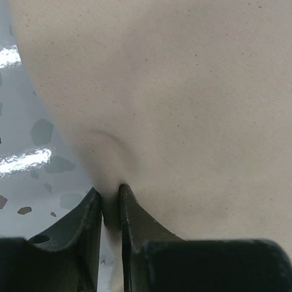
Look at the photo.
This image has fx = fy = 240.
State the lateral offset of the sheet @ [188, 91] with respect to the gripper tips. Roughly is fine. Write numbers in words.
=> Right five centimetres
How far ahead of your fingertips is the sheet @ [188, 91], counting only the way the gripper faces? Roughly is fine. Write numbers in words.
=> Four centimetres
